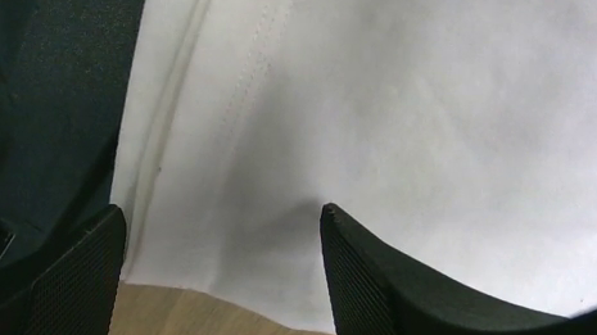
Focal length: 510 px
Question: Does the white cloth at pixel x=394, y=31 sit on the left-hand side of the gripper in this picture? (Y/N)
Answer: N.

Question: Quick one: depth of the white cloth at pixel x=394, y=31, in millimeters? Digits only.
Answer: 139

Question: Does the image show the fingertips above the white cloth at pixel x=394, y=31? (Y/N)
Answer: N.

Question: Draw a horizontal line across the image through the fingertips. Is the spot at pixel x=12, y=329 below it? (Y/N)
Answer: Y.

